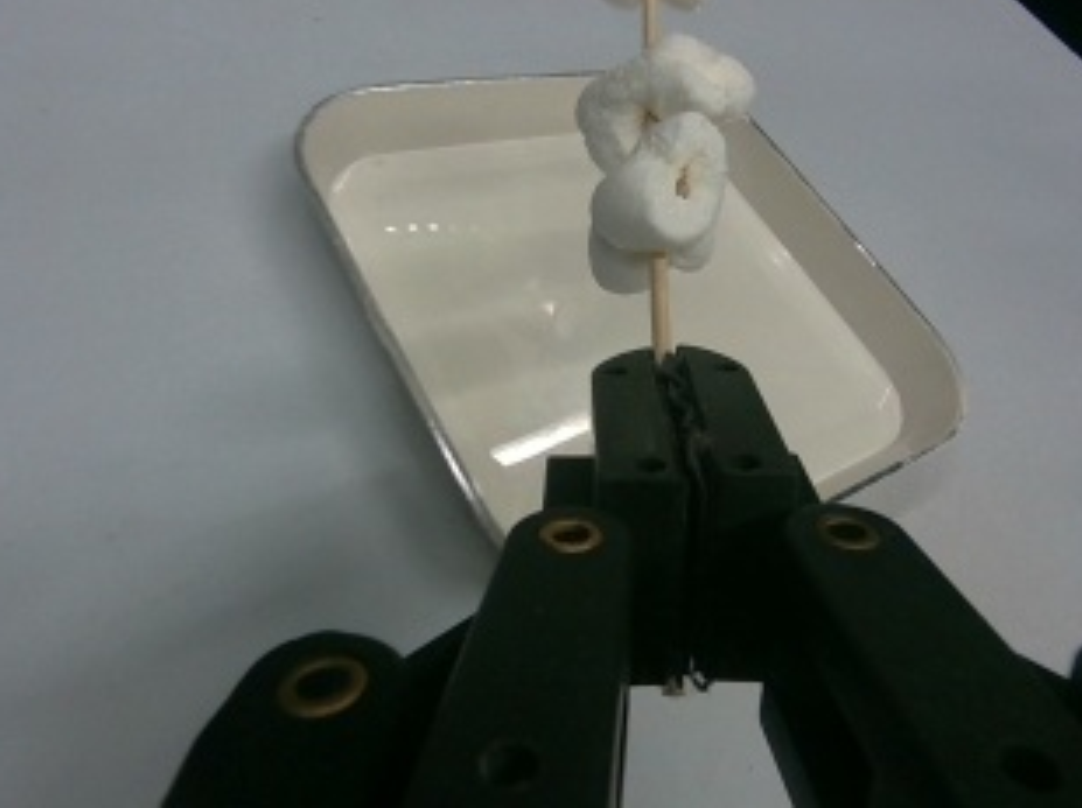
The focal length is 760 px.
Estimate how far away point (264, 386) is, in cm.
16.3
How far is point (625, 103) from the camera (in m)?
0.110
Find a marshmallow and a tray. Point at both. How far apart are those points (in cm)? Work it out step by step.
Marshmallow: pixel (681, 78), depth ≈ 10.5 cm
Tray: pixel (449, 173), depth ≈ 21.7 cm
Gap in the image plane ≈ 5.6 cm
Depth gap = 21.7 − 10.5 = 11.2 cm
Total distance = √(gap in the image plane² + depth gap²) = √(5.6² + 11.2²) = 12.5 cm
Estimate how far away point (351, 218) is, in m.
0.195
